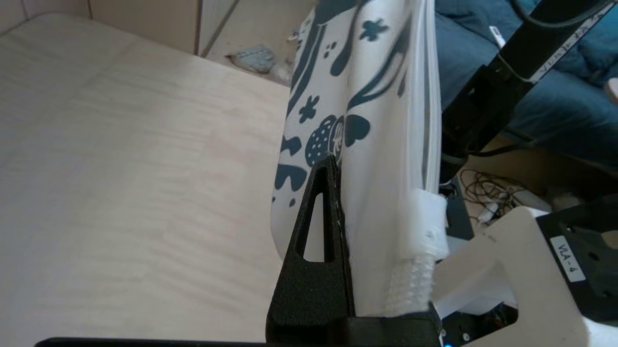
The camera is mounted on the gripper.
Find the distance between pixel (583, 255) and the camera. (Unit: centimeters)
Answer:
25.0cm
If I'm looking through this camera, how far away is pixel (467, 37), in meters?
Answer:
1.450m
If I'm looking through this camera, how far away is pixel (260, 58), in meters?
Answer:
1.857m
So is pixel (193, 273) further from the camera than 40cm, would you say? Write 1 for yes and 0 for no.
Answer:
0
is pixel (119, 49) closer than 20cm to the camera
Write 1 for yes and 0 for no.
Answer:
0
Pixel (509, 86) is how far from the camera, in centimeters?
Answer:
44.7cm
